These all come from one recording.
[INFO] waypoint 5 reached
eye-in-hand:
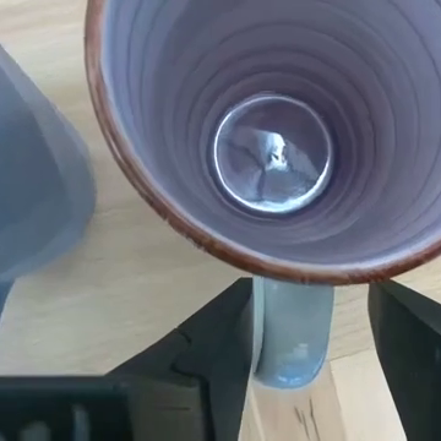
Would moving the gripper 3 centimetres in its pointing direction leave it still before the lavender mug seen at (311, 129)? Yes
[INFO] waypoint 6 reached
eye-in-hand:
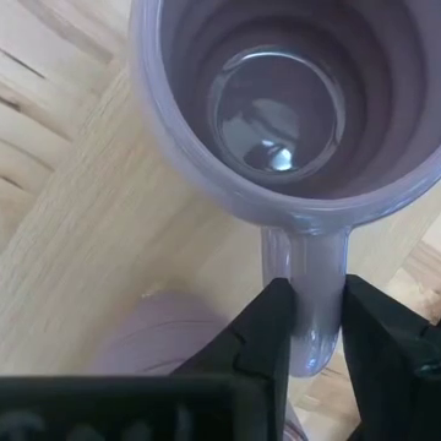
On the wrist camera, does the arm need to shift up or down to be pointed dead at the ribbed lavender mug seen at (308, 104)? up
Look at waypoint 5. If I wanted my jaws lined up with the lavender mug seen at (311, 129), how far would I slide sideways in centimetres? right: 0.4
